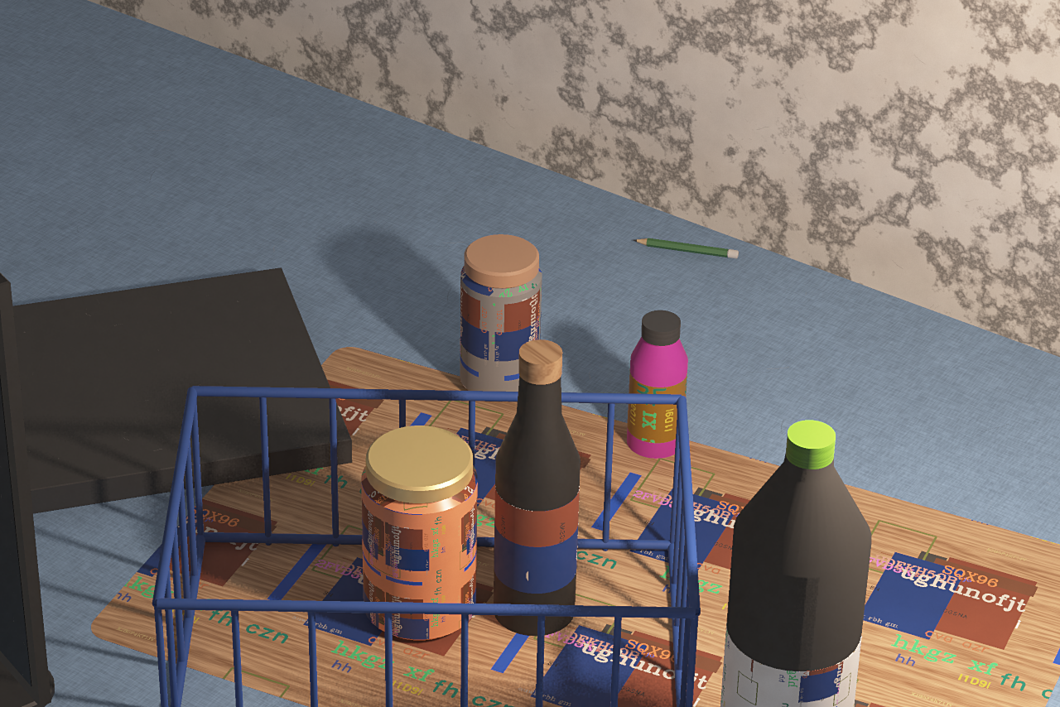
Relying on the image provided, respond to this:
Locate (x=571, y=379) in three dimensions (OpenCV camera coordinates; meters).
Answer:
(0.034, 0.021, 2.435)

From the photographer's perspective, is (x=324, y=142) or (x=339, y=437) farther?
(x=324, y=142)

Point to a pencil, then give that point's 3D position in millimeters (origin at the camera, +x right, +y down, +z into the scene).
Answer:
(689, 247), at (138, -91, 2589)

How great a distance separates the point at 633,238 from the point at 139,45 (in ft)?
1.869

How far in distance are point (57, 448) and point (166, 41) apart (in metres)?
0.685

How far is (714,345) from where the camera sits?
8.130 feet

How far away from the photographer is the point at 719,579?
2.228m

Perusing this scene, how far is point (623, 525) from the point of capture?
2279mm

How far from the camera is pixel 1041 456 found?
92.95 inches

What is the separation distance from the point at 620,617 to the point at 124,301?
670 mm

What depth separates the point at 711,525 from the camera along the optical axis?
2281 millimetres

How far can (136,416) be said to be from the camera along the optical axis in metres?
2.342

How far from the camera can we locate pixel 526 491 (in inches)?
82.52

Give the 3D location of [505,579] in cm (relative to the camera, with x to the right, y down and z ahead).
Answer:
(-1.8, 16.2, 215.2)

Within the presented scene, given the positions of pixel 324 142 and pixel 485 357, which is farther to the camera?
pixel 324 142

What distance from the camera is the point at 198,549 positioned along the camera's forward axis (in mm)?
2232

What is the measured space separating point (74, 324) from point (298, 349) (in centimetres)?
18.7

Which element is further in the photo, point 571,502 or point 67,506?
point 67,506
